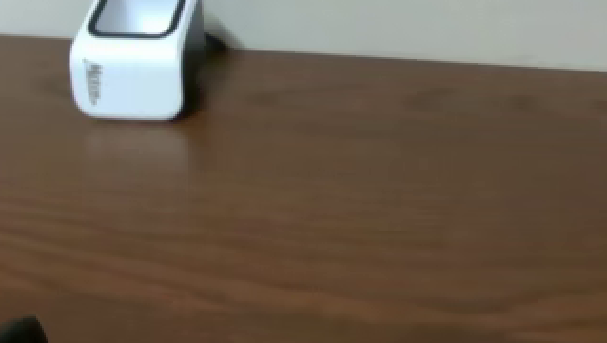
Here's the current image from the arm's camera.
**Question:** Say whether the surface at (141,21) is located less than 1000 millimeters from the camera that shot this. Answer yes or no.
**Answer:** Yes

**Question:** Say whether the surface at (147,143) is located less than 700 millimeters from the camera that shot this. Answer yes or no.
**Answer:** Yes

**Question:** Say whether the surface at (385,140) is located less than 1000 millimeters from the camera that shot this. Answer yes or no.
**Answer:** Yes

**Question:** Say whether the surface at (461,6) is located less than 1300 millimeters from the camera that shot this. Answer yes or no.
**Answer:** Yes

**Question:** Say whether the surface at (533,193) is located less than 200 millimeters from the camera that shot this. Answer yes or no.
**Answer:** No

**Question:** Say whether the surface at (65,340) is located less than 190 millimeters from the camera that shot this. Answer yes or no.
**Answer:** No

